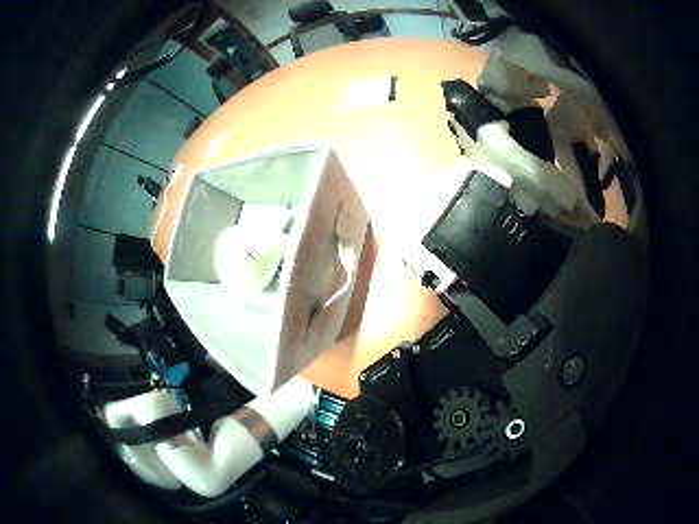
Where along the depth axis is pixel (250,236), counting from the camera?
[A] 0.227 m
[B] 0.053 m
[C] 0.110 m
[A] 0.227 m
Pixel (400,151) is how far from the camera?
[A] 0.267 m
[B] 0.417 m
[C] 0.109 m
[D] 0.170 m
[A] 0.267 m
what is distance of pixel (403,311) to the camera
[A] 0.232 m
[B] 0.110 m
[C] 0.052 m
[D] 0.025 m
[A] 0.232 m
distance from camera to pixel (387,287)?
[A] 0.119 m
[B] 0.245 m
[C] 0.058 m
[B] 0.245 m
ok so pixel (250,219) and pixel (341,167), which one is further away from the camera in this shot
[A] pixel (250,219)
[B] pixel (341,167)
[A] pixel (250,219)
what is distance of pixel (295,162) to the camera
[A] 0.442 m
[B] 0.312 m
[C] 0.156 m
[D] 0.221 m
[C] 0.156 m
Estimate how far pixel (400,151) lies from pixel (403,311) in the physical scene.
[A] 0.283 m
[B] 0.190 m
[A] 0.283 m
